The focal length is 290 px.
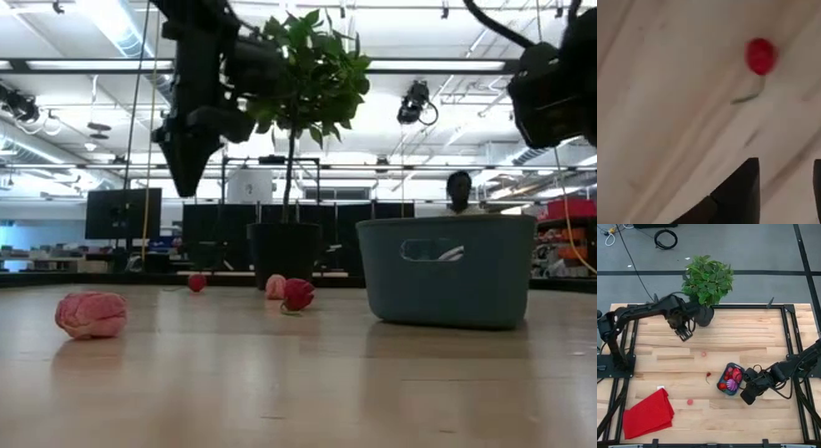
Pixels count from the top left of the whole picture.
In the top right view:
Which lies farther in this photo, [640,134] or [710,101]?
[640,134]

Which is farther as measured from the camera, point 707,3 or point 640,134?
point 640,134

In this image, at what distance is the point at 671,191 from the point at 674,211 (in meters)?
0.023

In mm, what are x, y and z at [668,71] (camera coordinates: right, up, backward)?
(-32, 32, -247)

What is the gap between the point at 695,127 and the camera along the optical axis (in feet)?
0.828

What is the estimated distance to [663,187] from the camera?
28.1 cm

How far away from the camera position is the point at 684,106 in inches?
9.85

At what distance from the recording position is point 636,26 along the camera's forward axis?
24.4 cm

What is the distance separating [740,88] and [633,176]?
13.6 centimetres

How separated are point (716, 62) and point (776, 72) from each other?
4.7 cm

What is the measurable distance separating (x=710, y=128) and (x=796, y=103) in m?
0.075

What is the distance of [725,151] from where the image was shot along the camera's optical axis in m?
0.250

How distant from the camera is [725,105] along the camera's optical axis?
23.9cm

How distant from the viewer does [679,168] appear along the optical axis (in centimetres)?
27.0

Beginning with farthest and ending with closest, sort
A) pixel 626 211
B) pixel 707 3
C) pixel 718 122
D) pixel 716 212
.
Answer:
pixel 626 211 > pixel 718 122 > pixel 707 3 > pixel 716 212

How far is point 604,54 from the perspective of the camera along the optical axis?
0.853 ft

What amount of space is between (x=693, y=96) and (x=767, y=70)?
0.066 meters

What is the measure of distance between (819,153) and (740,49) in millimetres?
106

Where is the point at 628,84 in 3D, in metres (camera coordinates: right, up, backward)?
(-0.066, 0.023, -0.261)

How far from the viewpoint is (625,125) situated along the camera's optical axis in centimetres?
27.3

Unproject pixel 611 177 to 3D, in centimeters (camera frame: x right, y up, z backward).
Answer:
(-9.1, -6.3, -29.5)

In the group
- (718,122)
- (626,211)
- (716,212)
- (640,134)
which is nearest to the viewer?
(716,212)

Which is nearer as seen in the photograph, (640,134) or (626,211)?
(640,134)
